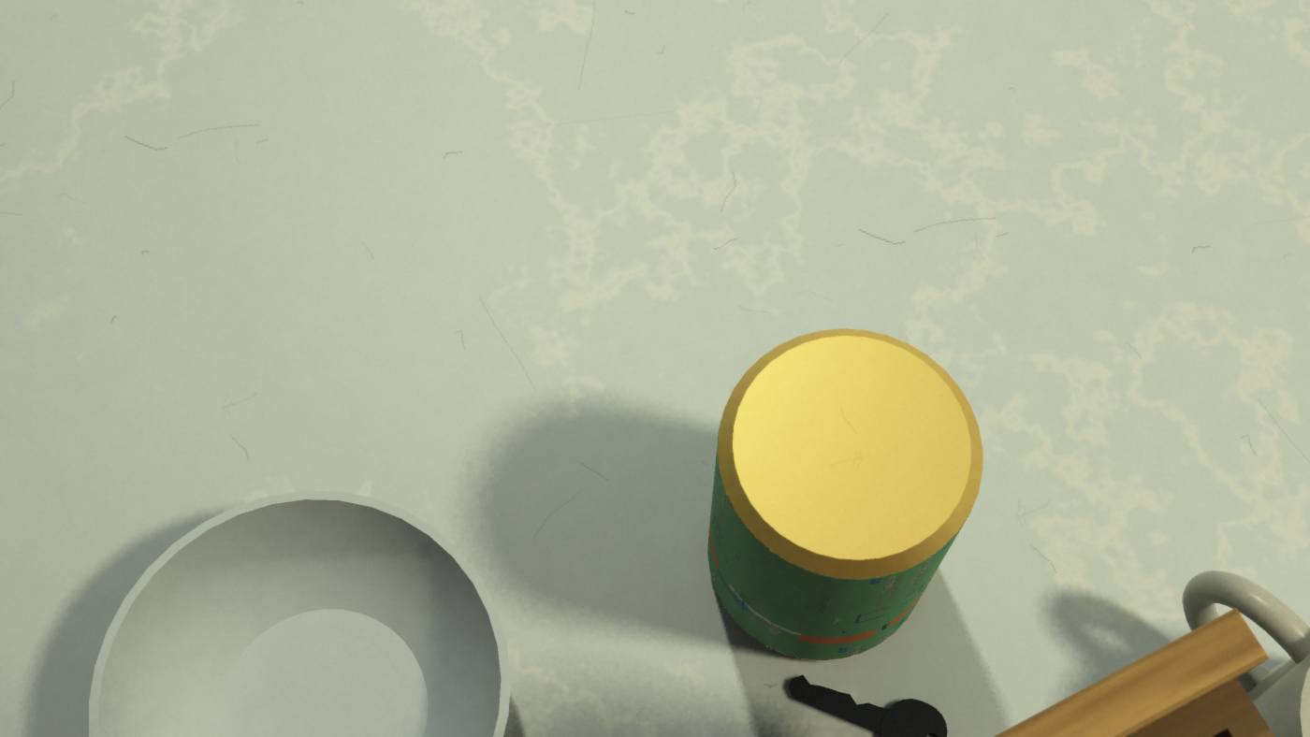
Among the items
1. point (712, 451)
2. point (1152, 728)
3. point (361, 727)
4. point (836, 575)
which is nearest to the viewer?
point (1152, 728)

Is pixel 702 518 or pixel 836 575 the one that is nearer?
pixel 836 575

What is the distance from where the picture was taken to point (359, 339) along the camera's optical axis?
1.887 feet

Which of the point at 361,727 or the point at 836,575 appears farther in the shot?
the point at 361,727

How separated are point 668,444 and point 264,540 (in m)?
0.141

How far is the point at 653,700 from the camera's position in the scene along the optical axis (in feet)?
1.721

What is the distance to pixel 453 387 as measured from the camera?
568 mm

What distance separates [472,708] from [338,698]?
49mm

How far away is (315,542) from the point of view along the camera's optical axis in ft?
1.717

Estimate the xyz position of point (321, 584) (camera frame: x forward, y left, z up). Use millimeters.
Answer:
(530, 111, -72)

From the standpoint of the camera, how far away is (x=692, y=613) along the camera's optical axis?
1.758 feet

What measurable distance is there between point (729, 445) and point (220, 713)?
0.658 ft

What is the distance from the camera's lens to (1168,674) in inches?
12.92

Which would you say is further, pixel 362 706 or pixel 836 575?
pixel 362 706

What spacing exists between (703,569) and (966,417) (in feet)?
0.430

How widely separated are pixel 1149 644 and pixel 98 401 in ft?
1.221

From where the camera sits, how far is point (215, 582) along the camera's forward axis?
518 millimetres

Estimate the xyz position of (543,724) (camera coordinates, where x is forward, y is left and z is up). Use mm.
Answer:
(522, 37, -116)

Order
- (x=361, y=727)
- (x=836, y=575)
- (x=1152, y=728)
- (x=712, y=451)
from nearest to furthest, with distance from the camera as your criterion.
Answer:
(x=1152, y=728) < (x=836, y=575) < (x=361, y=727) < (x=712, y=451)

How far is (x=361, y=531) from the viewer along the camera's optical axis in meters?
0.519

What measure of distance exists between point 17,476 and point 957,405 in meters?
0.326

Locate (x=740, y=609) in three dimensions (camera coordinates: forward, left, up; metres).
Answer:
(0.511, -0.027, -0.077)

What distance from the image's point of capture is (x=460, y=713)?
50.9 cm
